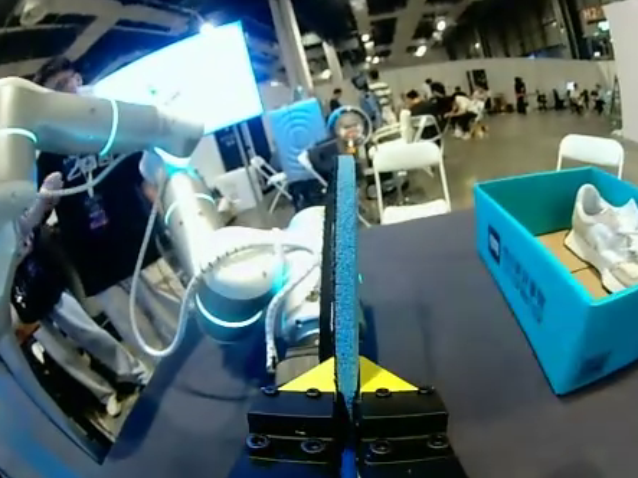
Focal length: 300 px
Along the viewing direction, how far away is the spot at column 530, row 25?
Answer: Approximately 424.0 cm.
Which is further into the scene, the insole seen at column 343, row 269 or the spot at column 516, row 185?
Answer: The spot at column 516, row 185 is the farther one.
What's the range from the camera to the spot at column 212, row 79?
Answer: Somewhere near 154.5 cm.
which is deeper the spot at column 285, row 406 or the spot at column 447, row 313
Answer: The more distant is the spot at column 447, row 313.
